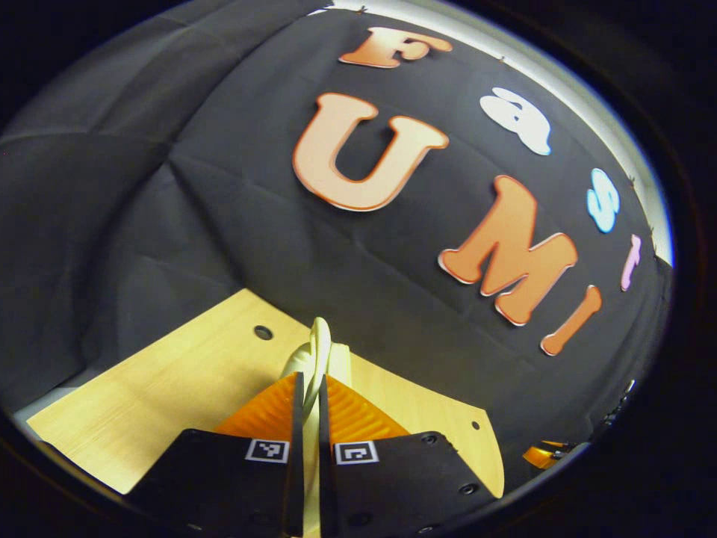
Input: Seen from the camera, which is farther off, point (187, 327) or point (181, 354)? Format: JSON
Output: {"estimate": "point (187, 327)"}
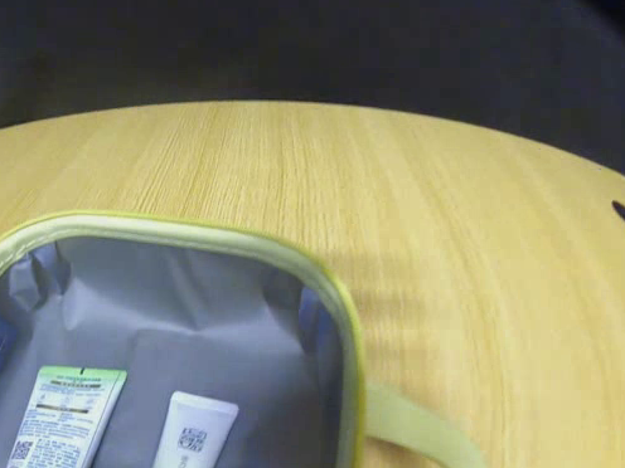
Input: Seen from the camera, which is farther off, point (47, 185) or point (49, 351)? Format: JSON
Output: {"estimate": "point (47, 185)"}
